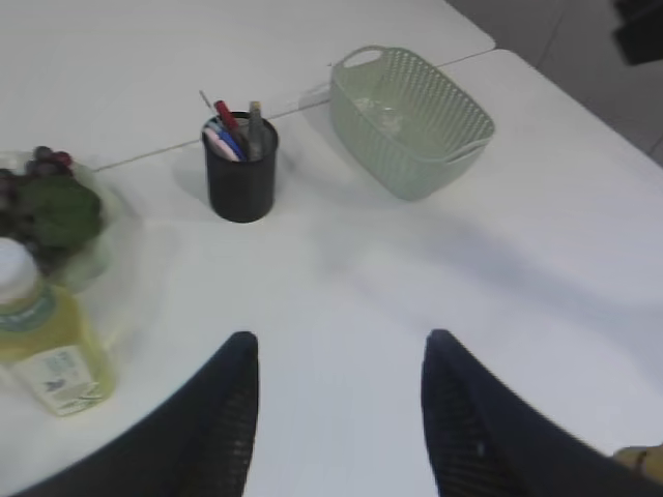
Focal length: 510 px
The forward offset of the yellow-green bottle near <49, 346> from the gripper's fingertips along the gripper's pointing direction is 209 millimeters.
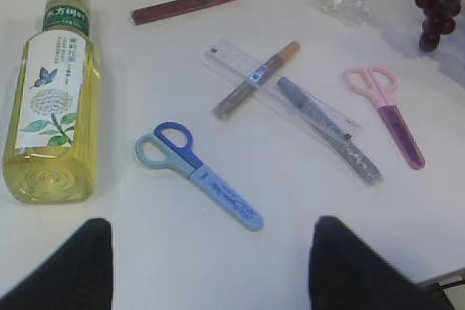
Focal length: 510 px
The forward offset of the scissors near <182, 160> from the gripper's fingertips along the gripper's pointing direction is 279 millimeters.
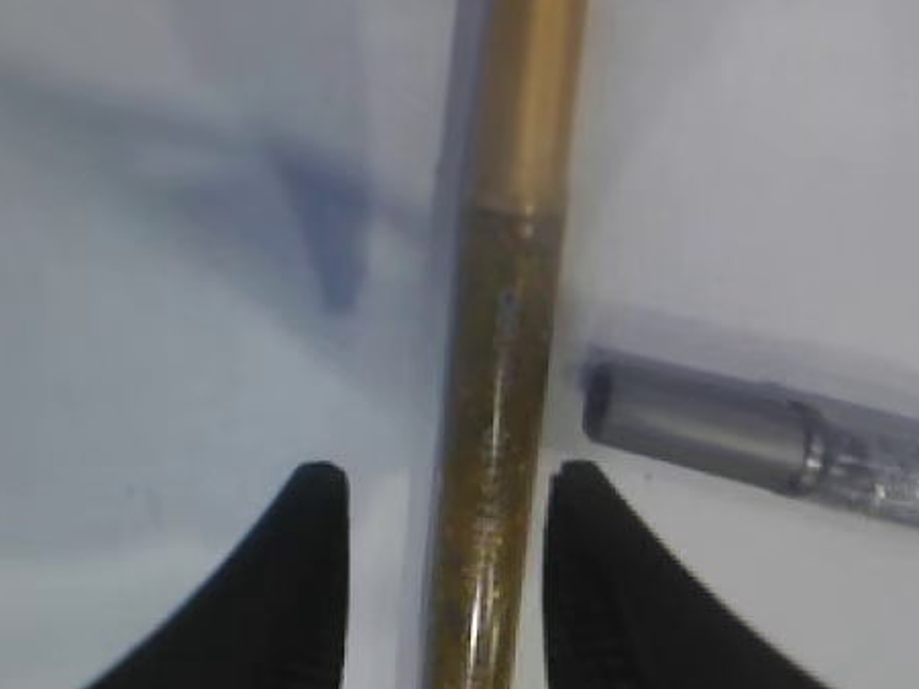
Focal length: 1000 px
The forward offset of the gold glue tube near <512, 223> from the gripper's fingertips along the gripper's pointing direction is 26 millimeters.
